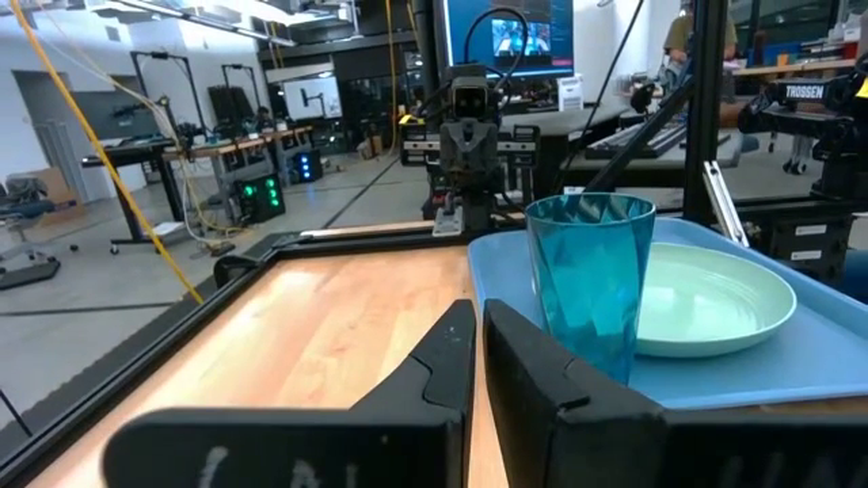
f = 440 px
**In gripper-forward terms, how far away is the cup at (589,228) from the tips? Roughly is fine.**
about 7 in

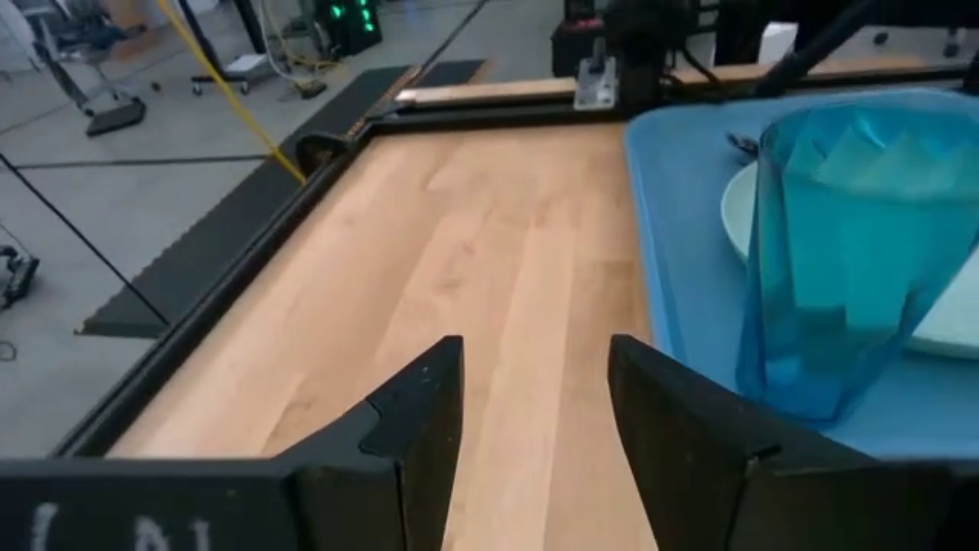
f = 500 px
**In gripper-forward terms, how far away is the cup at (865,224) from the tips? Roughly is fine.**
about 3 in

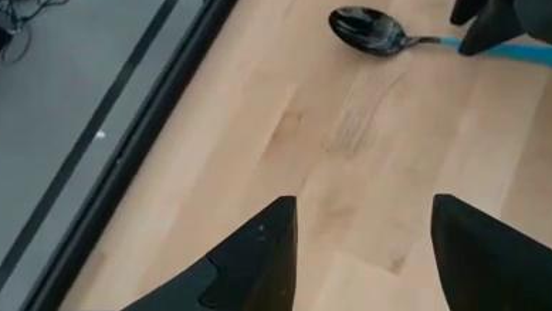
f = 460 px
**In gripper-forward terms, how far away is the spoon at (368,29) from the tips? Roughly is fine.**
about 11 in

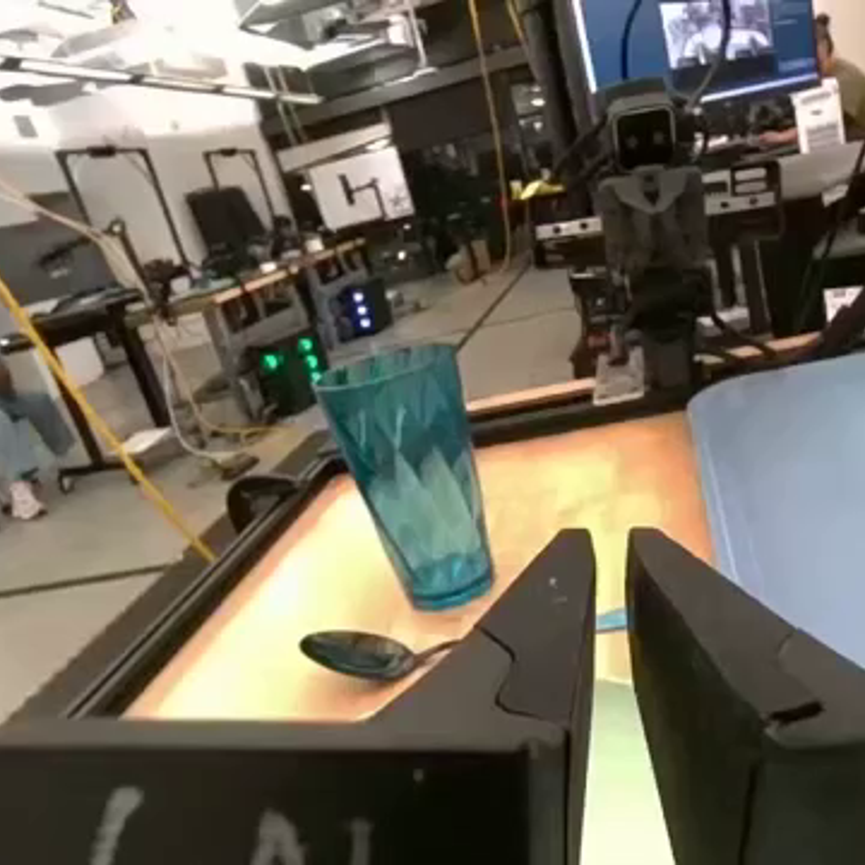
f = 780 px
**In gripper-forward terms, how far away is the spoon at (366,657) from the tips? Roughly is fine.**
about 11 in

